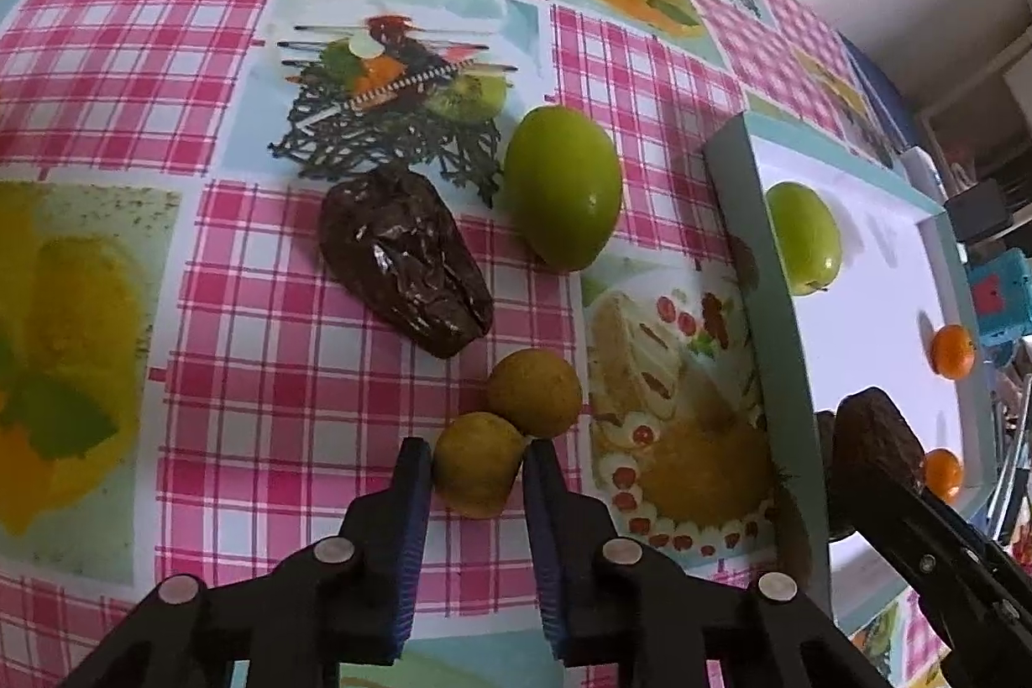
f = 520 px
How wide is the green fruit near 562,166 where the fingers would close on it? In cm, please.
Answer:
Looks like 3.6 centimeters.
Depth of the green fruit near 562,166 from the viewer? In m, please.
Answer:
It's roughly 0.146 meters from the lens.
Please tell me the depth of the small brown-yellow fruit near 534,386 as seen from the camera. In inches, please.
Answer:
It's roughly 5.2 inches from the lens.
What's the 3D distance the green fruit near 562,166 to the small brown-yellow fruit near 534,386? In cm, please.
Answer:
My estimate is 6.5 centimeters.
